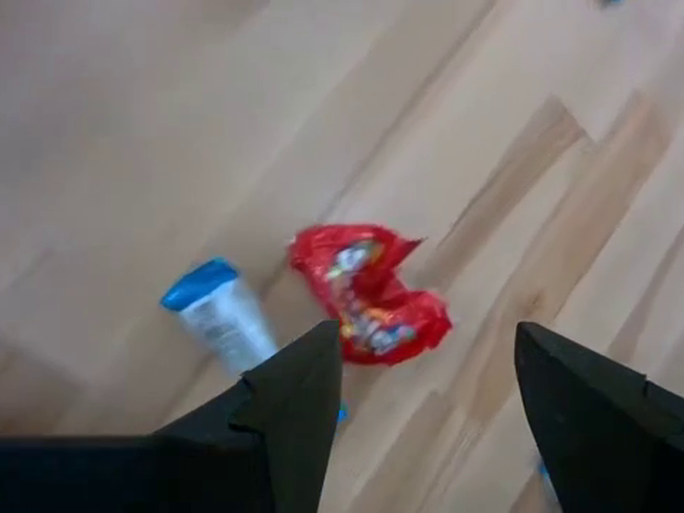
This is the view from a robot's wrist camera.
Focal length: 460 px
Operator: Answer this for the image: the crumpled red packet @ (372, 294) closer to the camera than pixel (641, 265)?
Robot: Yes
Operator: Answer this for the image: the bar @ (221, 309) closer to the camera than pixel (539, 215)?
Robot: Yes
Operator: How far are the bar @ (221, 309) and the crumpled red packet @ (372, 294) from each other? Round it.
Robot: About 0.06 m
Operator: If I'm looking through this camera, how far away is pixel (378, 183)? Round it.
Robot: About 0.22 m
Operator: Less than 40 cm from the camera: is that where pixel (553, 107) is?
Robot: Yes
